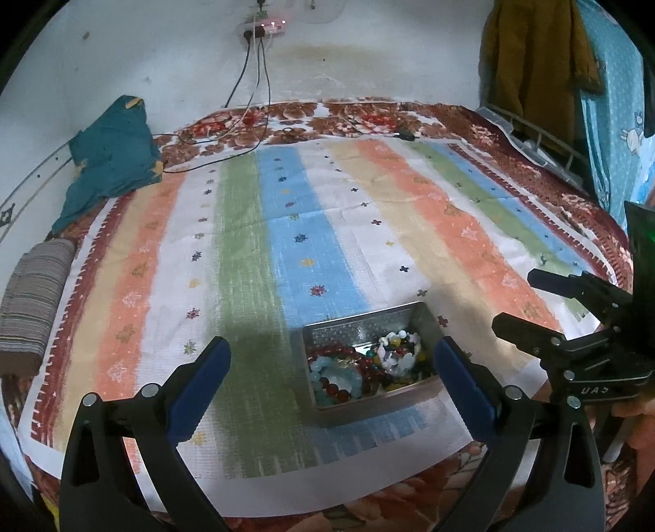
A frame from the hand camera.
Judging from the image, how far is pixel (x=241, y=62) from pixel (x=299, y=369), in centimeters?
109.1 cm
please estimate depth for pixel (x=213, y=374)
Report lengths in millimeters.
90 mm
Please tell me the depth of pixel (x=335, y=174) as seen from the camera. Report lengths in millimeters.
591 mm
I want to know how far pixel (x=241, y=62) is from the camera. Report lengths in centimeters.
70.4 cm
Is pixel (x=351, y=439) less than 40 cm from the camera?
yep
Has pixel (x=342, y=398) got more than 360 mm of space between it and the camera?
nope
